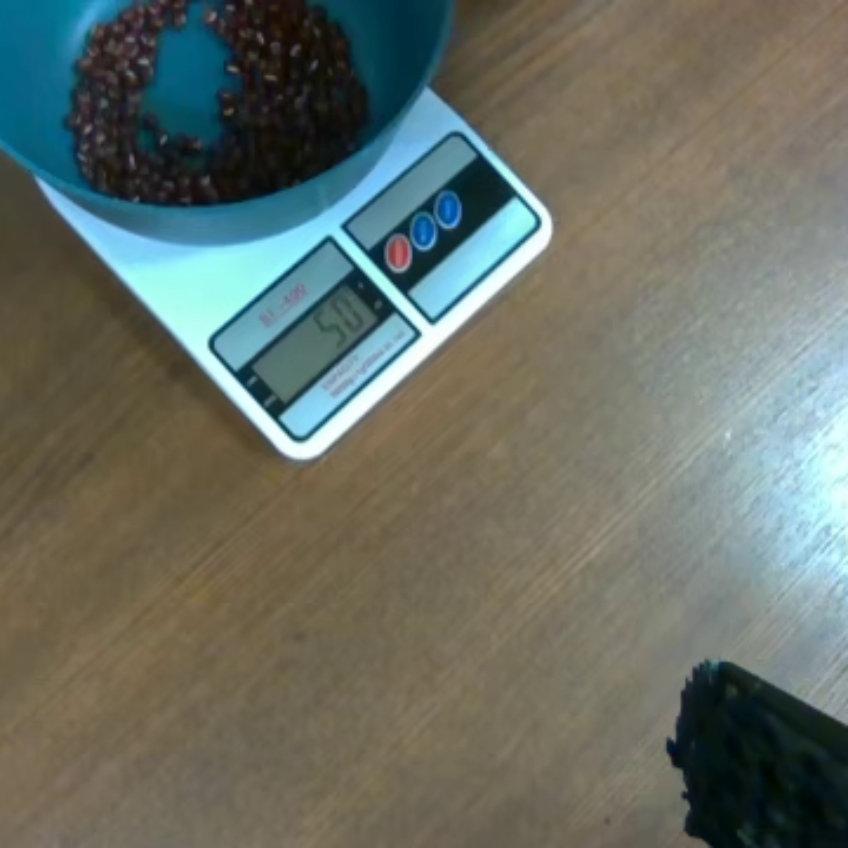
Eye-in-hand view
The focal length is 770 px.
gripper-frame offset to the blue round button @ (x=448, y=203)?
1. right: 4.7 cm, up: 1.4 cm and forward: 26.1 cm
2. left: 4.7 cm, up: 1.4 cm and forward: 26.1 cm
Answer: 1.
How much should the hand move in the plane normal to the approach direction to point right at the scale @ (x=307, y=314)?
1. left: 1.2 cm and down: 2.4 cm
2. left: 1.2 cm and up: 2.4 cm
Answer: 1.
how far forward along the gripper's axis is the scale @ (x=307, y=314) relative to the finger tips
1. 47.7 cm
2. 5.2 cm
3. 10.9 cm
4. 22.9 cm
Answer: 4.
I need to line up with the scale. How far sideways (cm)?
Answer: left: 1.2 cm
